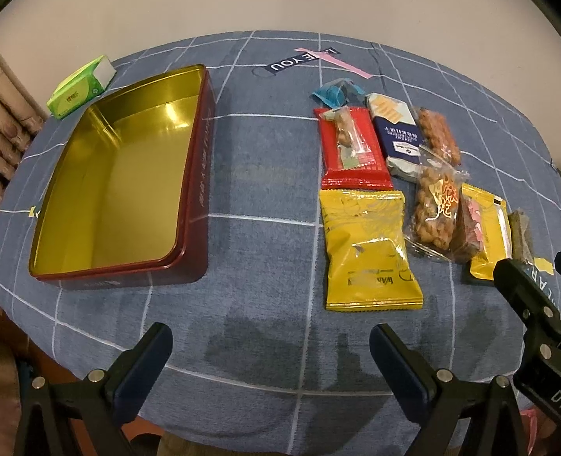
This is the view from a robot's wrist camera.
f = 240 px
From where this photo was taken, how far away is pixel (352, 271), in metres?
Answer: It's about 0.156 metres away.
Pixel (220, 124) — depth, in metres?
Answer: Depth: 0.239 metres.
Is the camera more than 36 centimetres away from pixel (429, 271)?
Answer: no
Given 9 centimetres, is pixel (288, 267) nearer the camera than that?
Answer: no
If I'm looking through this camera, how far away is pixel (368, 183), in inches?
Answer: It's roughly 7.7 inches from the lens.
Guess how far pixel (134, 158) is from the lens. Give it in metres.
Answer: Approximately 0.225 metres.
